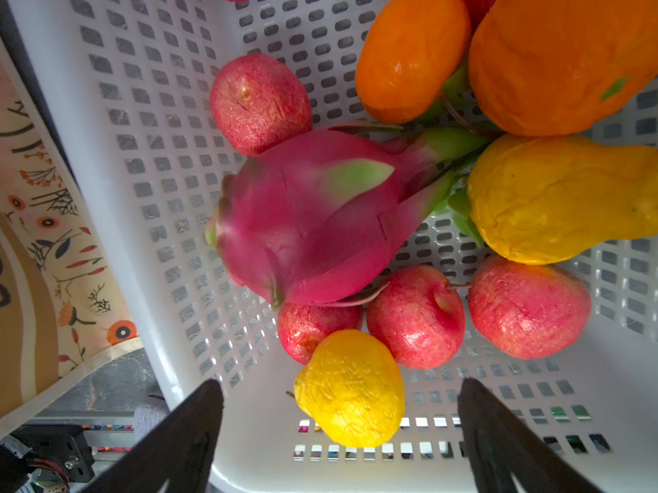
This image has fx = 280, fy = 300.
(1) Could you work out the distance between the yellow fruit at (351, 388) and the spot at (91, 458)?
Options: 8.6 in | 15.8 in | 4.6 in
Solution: 15.8 in
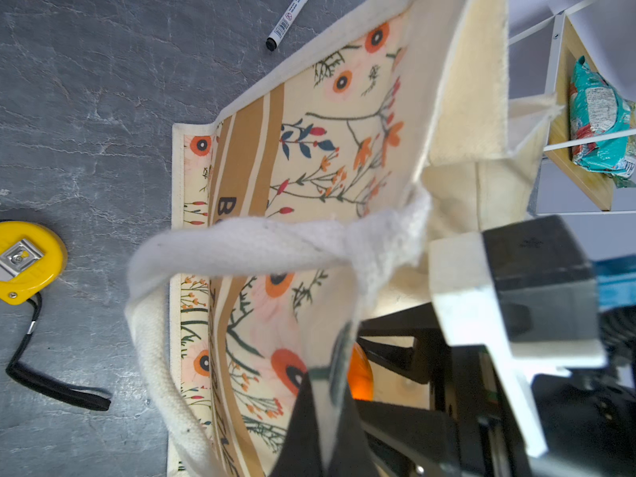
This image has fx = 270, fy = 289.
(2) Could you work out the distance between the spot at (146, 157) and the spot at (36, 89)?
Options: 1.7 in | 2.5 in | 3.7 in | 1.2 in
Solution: 3.7 in
